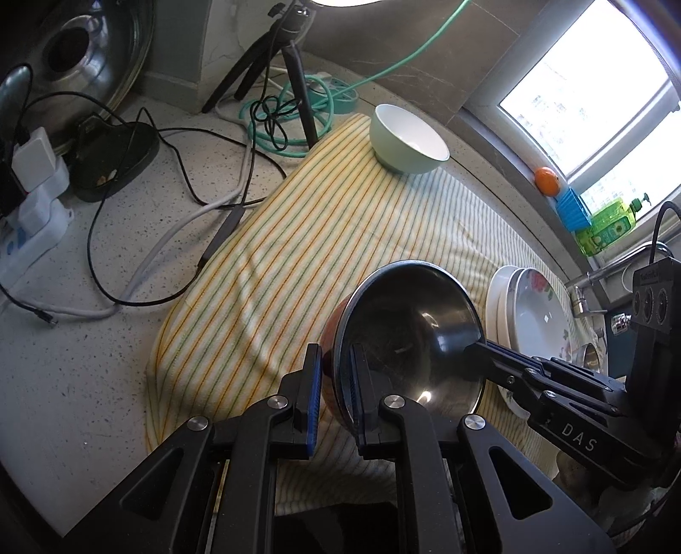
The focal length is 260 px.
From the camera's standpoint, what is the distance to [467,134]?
43.2 cm

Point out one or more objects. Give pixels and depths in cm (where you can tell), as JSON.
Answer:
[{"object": "striped cloth", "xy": [323, 238], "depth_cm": 23.7}, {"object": "steel bowl", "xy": [408, 336], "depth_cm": 16.8}, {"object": "speckled counter", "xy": [85, 341]}, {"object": "coiled green hose", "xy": [289, 114]}, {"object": "white power strip", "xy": [30, 225]}]

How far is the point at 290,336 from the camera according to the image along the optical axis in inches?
7.62

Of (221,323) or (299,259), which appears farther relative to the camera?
(299,259)

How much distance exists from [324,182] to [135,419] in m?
0.290

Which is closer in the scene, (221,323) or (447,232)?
(221,323)

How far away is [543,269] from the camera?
15.79 inches

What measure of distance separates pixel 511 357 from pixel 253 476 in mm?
150

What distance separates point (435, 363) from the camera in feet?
0.540

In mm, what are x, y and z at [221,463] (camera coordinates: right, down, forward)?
(-36, 57, 62)

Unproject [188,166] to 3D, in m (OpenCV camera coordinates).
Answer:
(-0.172, -0.136, 0.250)

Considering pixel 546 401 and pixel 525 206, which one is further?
pixel 525 206

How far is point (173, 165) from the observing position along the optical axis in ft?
0.800

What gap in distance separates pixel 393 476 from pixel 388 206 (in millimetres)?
272

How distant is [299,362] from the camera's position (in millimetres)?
189

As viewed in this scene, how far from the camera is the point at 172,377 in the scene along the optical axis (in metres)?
0.151

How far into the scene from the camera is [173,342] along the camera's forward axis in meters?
0.159

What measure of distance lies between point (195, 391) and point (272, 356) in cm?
6.4
